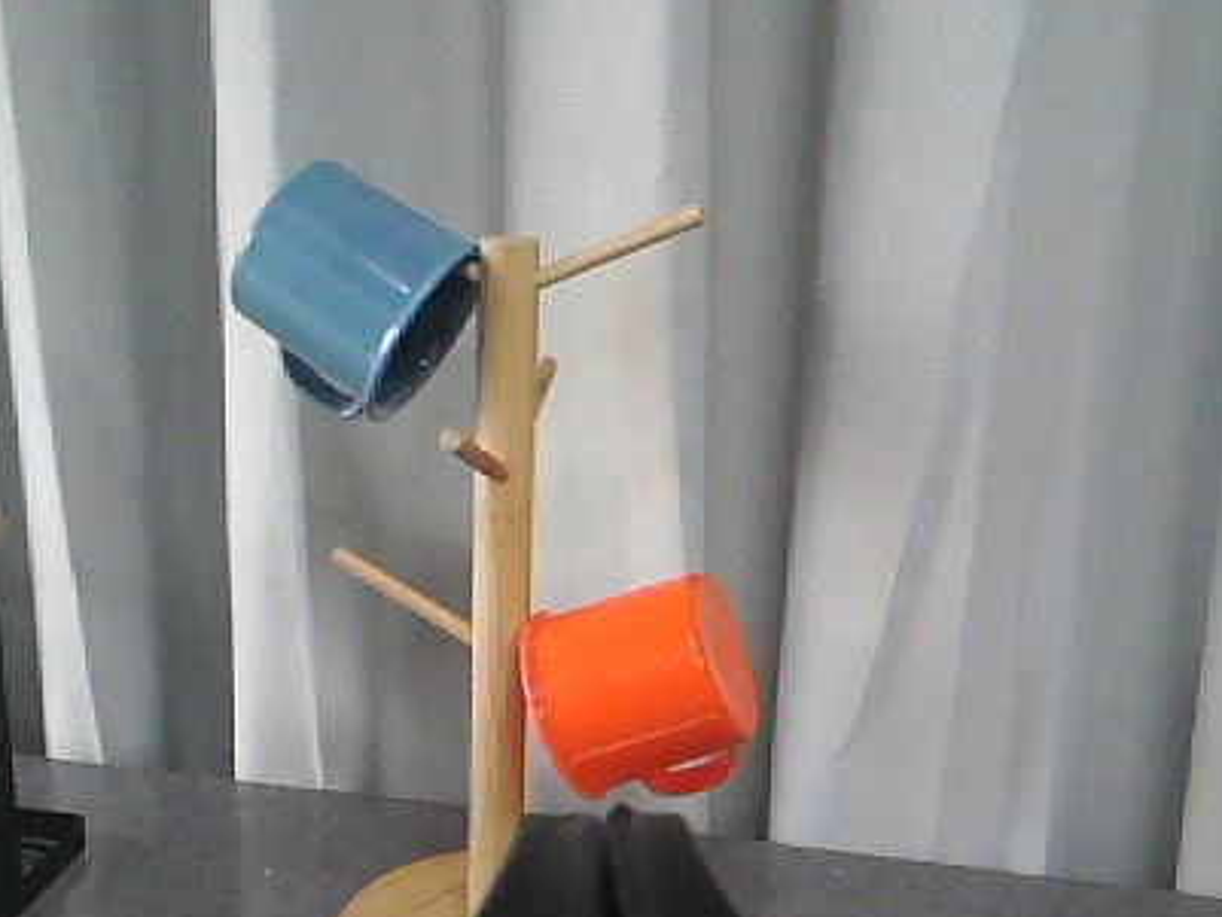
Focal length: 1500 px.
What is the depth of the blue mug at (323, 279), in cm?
54.6
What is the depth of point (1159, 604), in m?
0.663
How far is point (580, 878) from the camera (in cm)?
9.9
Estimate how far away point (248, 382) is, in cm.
69.3
